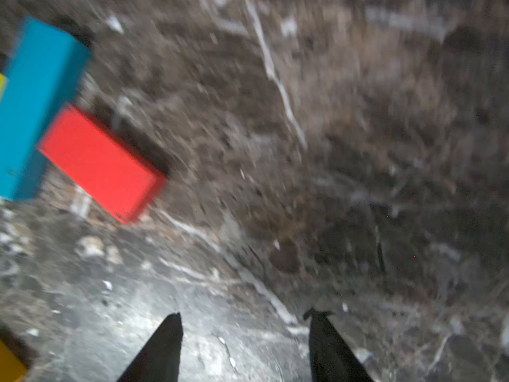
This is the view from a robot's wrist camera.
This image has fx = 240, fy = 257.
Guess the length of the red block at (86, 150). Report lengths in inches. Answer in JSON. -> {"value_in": 2.6}
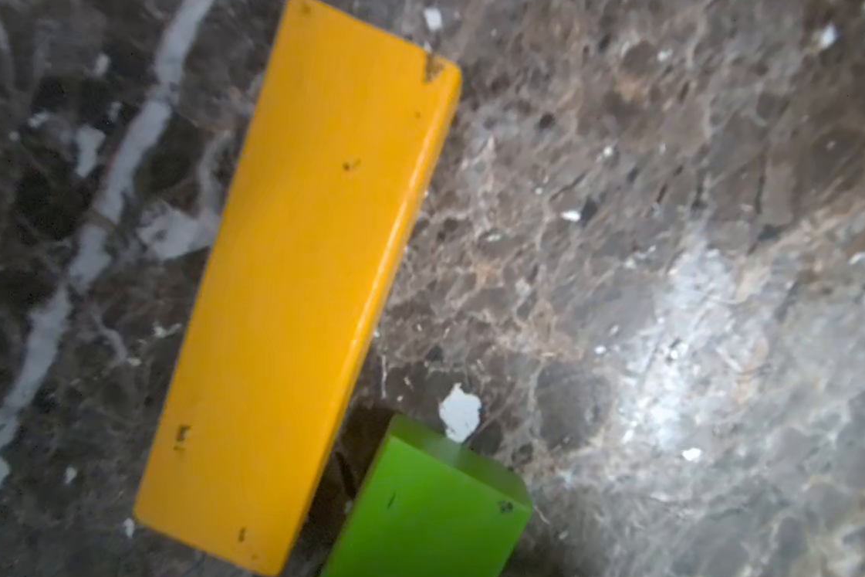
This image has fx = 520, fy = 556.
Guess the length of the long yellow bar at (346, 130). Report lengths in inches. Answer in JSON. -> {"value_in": 3.5}
